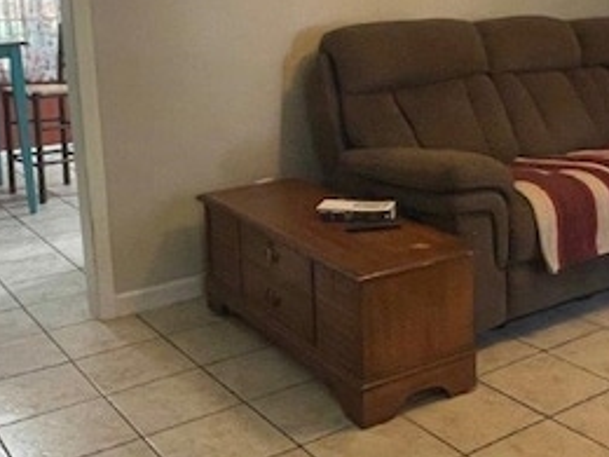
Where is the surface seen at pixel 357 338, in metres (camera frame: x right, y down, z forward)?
(0.14, 0.29, 2.24)

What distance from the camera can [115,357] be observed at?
9.27 ft

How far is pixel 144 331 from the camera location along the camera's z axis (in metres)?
3.02

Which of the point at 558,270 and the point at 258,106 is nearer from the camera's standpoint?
the point at 558,270

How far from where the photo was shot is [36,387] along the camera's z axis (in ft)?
8.69

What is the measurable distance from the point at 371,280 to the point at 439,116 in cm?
125

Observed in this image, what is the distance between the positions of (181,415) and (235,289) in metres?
0.61

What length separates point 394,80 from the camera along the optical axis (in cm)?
318

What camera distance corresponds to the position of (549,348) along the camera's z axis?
2.71m

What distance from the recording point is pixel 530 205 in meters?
2.65

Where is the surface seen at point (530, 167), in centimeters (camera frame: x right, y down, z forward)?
(86, -23, 310)

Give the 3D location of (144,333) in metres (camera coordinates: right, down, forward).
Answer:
(-0.54, 0.35, 3.00)

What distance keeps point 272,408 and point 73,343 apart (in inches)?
33.9

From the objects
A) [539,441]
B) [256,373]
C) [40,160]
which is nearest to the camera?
[539,441]

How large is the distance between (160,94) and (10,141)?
2.26 m

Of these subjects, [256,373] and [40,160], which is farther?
[40,160]

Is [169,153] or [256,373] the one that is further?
[169,153]

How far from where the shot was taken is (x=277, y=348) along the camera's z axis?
2.76m

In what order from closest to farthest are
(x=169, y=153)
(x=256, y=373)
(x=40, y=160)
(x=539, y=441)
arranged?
(x=539, y=441) → (x=256, y=373) → (x=169, y=153) → (x=40, y=160)

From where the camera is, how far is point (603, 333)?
2.79 m

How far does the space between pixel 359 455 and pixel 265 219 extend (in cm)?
83

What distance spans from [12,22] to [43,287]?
3084mm

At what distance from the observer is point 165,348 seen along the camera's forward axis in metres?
2.88
